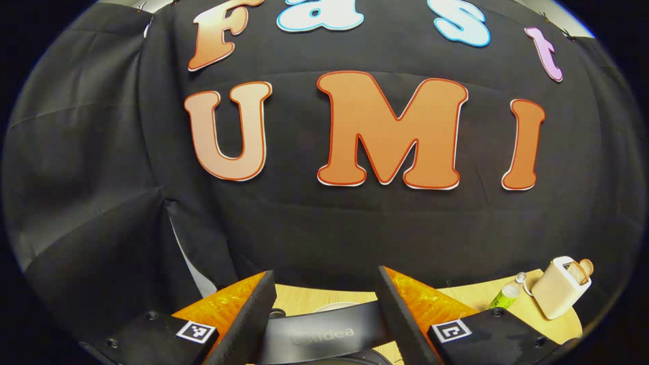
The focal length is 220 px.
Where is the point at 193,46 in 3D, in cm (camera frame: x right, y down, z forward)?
(-43.1, -51.4, 48.3)

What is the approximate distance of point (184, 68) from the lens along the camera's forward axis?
520 mm

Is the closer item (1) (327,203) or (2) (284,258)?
(1) (327,203)

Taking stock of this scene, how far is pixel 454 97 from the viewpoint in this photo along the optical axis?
43.0cm

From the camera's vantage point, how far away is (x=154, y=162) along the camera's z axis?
2.133 feet

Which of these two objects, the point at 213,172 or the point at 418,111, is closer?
the point at 418,111

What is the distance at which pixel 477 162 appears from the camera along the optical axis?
47.4 centimetres

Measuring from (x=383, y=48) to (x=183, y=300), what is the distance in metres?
1.320

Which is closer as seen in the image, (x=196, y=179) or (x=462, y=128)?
(x=462, y=128)

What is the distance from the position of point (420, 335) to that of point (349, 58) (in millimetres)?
566

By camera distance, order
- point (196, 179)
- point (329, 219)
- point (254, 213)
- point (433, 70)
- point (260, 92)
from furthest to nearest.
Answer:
point (196, 179) → point (254, 213) → point (329, 219) → point (260, 92) → point (433, 70)

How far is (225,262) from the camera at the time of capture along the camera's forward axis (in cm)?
87.4

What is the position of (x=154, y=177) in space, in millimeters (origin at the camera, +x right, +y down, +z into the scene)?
(-659, -23, 657)

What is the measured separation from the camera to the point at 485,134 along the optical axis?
1.463 ft

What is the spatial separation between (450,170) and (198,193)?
85.7 centimetres

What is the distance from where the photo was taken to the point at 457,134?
46.1 centimetres

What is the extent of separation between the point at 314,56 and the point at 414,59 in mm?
248

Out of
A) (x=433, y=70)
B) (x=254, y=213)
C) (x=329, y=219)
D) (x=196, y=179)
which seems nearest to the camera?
(x=433, y=70)

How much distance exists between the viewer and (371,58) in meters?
0.437

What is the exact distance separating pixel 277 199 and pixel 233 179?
0.538 ft

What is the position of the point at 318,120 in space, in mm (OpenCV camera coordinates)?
(-16, -171, 508)

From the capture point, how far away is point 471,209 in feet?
1.699

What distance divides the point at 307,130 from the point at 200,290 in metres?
1.022
